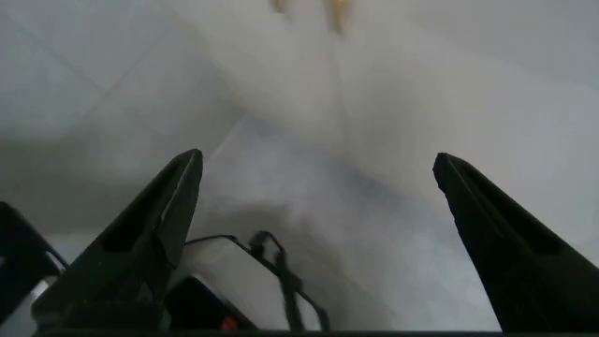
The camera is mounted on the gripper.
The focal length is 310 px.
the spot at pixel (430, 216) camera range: 76 cm.
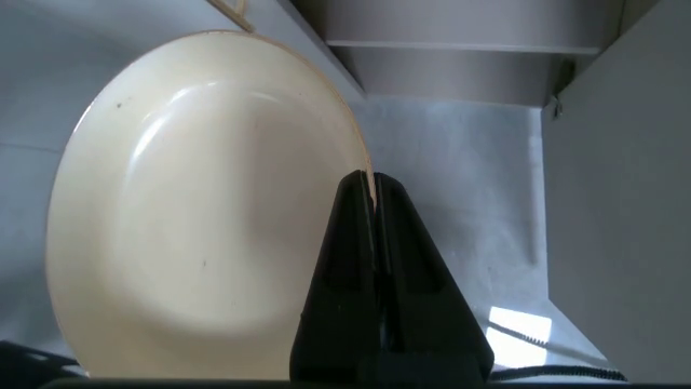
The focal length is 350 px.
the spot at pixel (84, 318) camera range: 14 cm.
